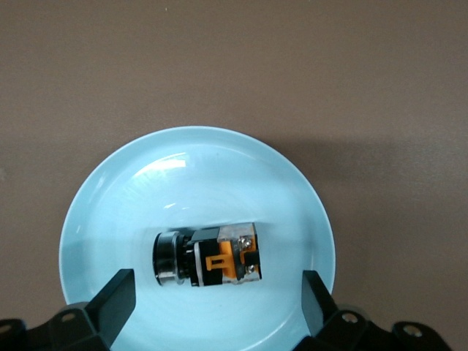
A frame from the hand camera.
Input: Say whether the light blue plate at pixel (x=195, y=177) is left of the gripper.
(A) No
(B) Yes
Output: B
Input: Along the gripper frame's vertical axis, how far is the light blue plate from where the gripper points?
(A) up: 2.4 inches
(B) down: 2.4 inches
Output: A
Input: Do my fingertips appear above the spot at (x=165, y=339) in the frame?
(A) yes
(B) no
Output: A
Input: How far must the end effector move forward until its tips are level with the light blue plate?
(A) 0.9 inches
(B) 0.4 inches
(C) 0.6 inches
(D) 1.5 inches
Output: D
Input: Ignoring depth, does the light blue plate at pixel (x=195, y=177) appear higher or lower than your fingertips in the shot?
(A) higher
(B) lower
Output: A
